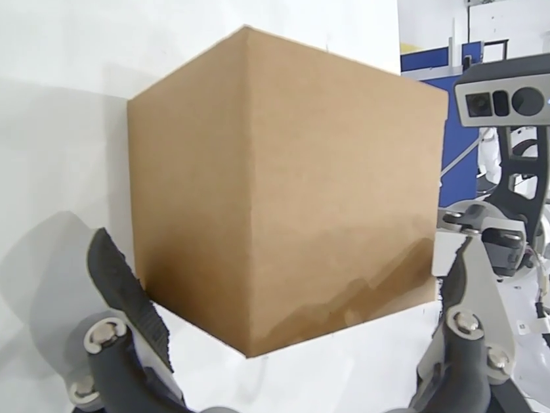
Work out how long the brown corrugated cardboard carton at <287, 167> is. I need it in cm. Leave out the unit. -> 12.4
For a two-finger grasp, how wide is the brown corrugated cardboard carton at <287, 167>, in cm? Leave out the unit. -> 8.5
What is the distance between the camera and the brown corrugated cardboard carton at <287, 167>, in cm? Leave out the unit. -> 8.7
